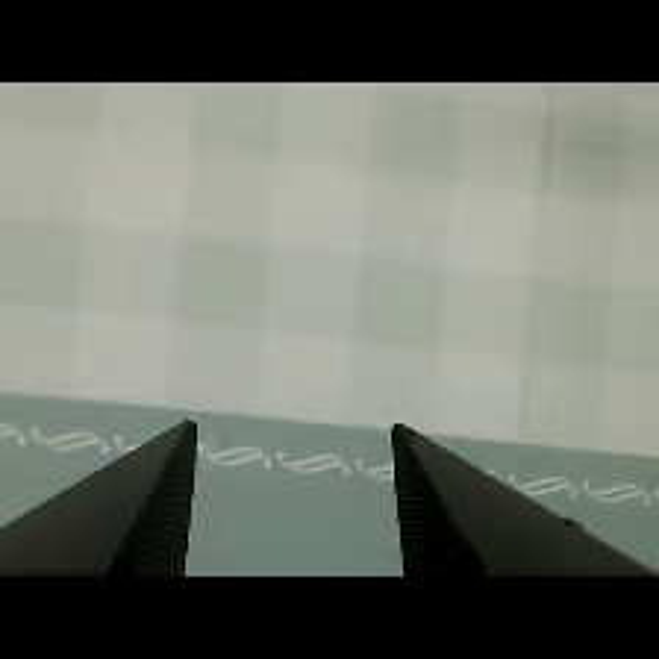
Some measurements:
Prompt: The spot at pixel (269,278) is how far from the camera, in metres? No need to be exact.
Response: 0.31 m

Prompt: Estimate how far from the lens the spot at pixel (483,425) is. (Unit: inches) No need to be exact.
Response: 12 in

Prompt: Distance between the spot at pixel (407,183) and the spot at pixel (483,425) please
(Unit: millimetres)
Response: 113 mm

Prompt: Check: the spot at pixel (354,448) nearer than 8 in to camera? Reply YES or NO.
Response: NO

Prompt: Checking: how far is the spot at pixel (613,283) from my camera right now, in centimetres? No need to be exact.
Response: 32 cm

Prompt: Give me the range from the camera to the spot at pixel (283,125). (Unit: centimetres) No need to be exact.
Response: 31 cm

